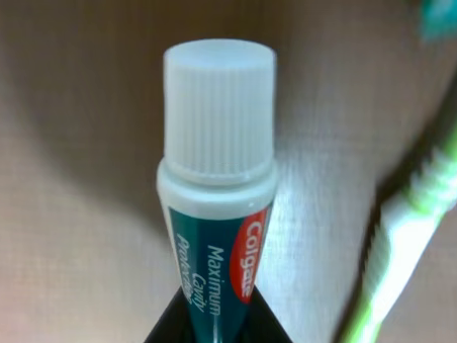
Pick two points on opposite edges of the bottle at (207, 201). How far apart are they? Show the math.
Physical size ≈ 2.0 cm
Edge pixels: (161, 201), (272, 201)
Size in the image = 272 - 161 = 111 px
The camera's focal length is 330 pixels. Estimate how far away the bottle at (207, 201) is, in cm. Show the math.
Distance = focal length × physical size / size in the image = 330 × 2.0 / 111 = 5.9 cm
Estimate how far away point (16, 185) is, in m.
0.083
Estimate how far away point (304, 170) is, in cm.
8.0
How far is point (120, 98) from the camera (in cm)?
6.9
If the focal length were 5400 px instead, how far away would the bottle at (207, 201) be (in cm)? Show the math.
Distance = focal length × physical size / size in the image = 5400 × 2.0 / 111 = 97.3 cm
